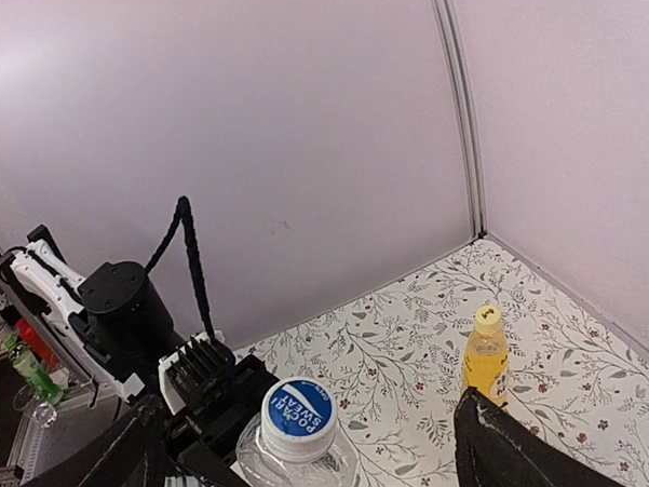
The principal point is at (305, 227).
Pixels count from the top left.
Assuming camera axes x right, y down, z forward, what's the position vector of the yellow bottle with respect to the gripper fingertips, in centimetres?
(20.1, 7.8, 26.7)
